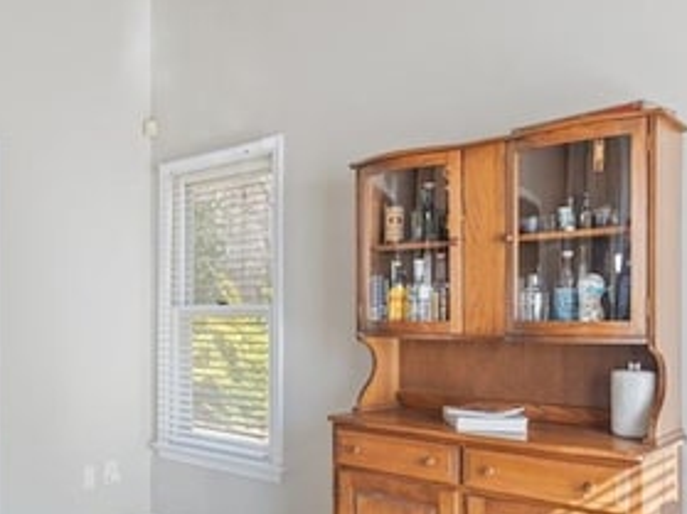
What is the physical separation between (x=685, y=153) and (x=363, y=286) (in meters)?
1.20

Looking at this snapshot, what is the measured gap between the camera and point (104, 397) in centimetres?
421

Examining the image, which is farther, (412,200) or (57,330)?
(57,330)

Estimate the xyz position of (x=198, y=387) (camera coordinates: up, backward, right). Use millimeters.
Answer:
(-781, -4311, -871)

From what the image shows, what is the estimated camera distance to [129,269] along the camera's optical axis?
4.42 meters

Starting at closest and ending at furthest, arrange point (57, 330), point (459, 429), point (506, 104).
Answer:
point (459, 429)
point (506, 104)
point (57, 330)

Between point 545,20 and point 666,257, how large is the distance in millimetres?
1090

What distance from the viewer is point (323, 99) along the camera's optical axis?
12.5 ft

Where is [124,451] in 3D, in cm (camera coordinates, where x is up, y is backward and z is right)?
(-118, -428, -133)

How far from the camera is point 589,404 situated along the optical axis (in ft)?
9.60

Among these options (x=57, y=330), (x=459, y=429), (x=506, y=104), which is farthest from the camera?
(x=57, y=330)

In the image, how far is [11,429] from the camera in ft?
12.2

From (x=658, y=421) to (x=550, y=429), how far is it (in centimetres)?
37

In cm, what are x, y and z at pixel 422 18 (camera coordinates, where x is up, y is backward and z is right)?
(103, -353, 31)

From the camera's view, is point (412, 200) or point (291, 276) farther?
point (291, 276)

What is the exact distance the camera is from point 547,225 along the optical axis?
2774 mm

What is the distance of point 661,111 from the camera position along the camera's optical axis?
8.52 ft

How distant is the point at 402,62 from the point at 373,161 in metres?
0.69

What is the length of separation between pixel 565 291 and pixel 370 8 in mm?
1726

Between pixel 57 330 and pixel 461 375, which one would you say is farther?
pixel 57 330

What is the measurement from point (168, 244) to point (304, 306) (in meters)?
1.14

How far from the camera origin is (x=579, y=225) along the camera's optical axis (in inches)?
107

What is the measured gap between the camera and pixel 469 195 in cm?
289
